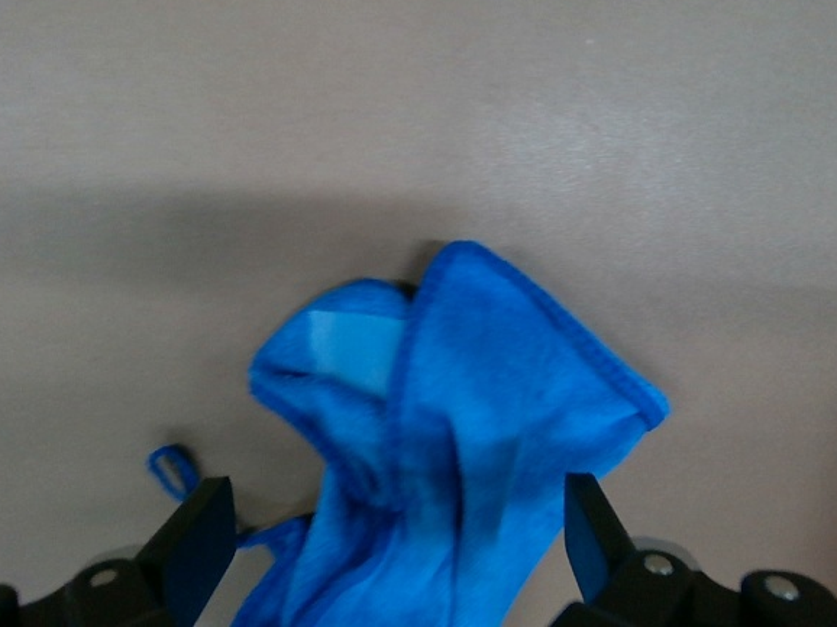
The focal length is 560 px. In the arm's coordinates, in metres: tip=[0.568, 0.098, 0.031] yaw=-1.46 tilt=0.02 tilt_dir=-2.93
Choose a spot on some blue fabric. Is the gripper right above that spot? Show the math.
Blue fabric: pixel (451, 403)
Spot straight below the gripper: (401, 465)
Gap right in the image ≈ 0.015 m
Gap up in the image ≈ 0.019 m
Image right, in the arm's axes = (cos(yaw), sin(yaw)) = (cos(-1.46), sin(-1.46)) = (0.111, -0.994)
Image up, in the arm's axes = (-sin(yaw), cos(yaw)) = (0.994, 0.111)
Move = gap right × image right + gap up × image up = 0.015 × (0.111, -0.994) + 0.019 × (0.994, 0.111) = (0.021, -0.013) m
Target = tip + move = (0.568, 0.098) + (0.021, -0.013) = (0.589, 0.085) m
Distance to move = √(0.021² + (-0.013)²) = 0.025 m
Lined up (within 0.02 m)? 0.025 ≥ 0.02, so no
